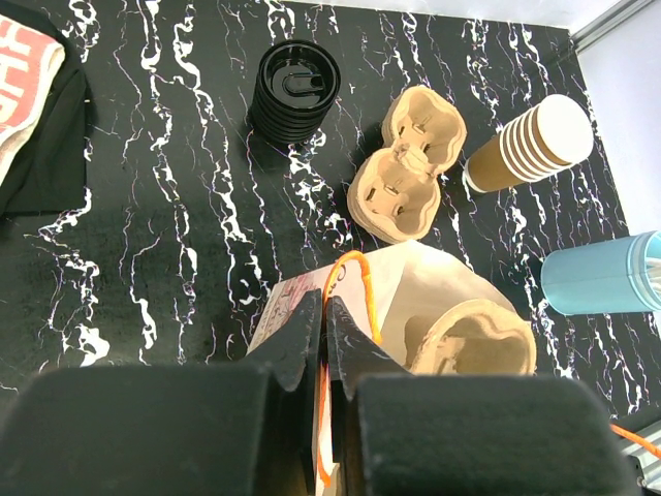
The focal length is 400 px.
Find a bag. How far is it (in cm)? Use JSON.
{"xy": [44, 180], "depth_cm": 39.4}
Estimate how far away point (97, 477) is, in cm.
2.9
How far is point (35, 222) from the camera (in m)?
0.404
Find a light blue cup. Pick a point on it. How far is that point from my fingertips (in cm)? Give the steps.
Where the fingertips would meet: pixel (326, 304), depth ≈ 14.9 cm
Light blue cup: pixel (600, 278), depth ≈ 54.5 cm
Ahead = object depth - fingertip depth = 54.5 - 14.9 = 39.6 cm
Right of the fingertips ≈ 36.9 cm
Down from the fingertips ≈ 1.7 cm
Distance = sqrt(ahead^2 + right^2 + down^2) = sqrt(39.6^2 + 36.9^2 + 1.7^2) = 54.2 cm
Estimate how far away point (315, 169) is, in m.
0.528
